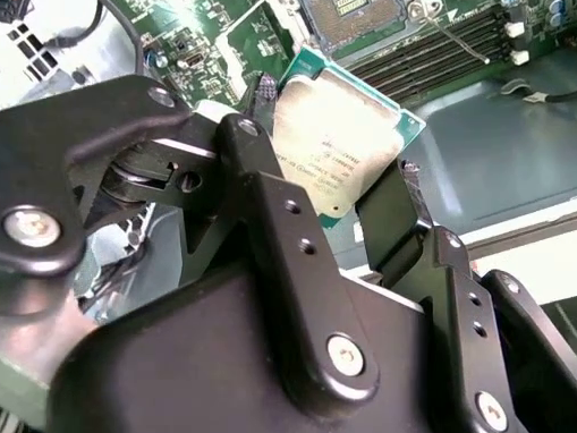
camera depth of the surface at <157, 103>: 0.105 m
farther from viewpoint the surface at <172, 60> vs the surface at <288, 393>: the surface at <172, 60>
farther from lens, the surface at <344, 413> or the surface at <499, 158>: the surface at <499, 158>
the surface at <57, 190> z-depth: 0.070 m
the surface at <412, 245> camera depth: 0.133 m
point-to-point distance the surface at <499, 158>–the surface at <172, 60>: 0.226 m
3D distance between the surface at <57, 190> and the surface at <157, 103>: 0.042 m
